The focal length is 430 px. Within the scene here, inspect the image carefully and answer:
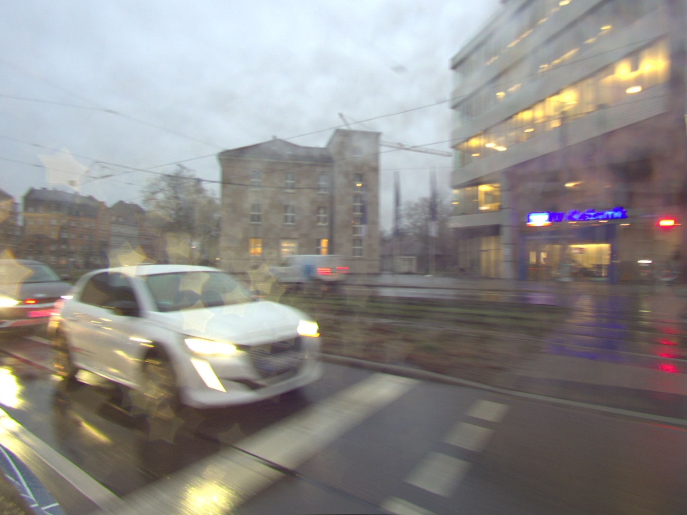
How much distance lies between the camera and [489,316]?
10969 mm

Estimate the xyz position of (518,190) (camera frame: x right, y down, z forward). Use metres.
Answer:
(14.07, -5.21, 34.08)

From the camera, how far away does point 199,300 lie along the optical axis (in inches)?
230

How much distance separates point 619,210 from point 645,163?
3.47m

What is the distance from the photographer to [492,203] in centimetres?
3635

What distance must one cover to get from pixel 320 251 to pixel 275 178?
9.11m

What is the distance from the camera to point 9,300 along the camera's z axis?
28.6ft

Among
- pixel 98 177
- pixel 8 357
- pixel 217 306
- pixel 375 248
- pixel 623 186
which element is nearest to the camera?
pixel 217 306

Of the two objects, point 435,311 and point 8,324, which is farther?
point 435,311

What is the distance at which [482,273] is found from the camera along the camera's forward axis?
33857mm

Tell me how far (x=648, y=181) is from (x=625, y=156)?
267 inches

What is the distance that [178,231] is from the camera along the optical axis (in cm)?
6675

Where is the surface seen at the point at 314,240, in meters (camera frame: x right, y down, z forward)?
(-3.14, -1.83, 47.45)

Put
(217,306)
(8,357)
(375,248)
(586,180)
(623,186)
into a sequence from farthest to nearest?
(375,248), (586,180), (623,186), (8,357), (217,306)

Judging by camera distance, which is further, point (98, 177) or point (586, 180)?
point (586, 180)

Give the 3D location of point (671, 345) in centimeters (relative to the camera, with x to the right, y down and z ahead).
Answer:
(548, 143, 701)

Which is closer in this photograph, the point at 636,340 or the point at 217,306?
the point at 217,306

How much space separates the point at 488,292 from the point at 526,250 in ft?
40.7

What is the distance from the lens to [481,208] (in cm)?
3770

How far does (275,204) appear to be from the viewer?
46613 millimetres

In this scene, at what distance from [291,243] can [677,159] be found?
34246 millimetres

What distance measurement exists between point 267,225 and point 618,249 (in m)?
32.4

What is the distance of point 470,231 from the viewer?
4098 cm
